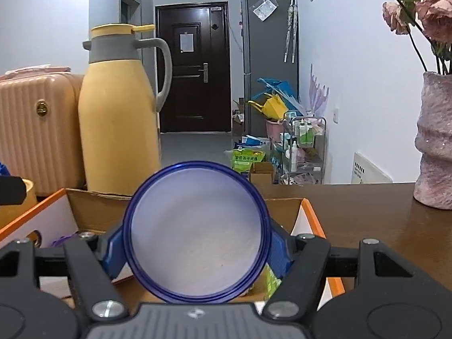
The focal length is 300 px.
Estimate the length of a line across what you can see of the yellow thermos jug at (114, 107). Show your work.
Real size ≈ 14.0 cm
Endpoints: (78, 105), (158, 111)
Apparent size = √((158 − 78)² + (111 − 105)²) = 80 px
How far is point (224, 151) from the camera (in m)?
3.859
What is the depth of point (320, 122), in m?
1.900
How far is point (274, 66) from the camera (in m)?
2.843
